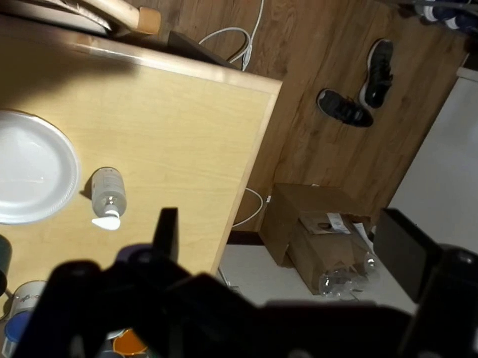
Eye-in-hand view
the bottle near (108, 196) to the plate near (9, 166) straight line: 19 cm
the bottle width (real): 6 cm
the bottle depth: 61 cm
